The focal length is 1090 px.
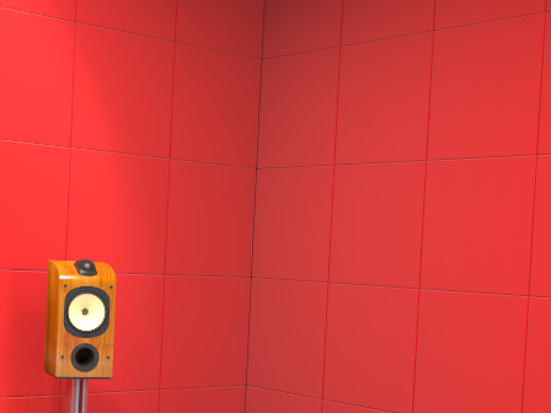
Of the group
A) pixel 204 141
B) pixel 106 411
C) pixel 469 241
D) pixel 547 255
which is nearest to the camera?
pixel 547 255

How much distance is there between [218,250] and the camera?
193 inches

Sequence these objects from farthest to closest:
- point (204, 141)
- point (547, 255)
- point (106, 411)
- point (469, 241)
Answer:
point (204, 141) > point (106, 411) > point (469, 241) > point (547, 255)

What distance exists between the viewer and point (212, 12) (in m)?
4.88

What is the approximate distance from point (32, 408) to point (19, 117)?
1149 millimetres

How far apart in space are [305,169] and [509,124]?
1.06 metres

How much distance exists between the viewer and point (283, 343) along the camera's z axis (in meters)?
4.83

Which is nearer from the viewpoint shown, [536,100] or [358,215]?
[536,100]

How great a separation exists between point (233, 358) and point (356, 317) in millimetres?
715

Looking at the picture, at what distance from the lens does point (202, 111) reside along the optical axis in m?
4.83

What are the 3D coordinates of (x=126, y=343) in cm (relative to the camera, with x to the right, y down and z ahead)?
(-63, 58, 455)

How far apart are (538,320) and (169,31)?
1979mm

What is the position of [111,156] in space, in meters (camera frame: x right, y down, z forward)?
(-0.68, -0.21, 4.51)

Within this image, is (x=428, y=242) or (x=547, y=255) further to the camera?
(x=428, y=242)

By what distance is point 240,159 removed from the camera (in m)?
4.98

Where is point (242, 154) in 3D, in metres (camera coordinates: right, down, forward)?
(-0.15, -0.23, 4.99)

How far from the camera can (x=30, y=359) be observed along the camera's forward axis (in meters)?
4.24

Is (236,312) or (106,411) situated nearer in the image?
(106,411)

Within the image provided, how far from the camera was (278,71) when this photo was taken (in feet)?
16.4

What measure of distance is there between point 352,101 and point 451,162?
0.60m

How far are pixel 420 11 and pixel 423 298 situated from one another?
3.68ft

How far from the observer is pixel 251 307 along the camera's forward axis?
16.4 ft

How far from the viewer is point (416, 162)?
4345mm
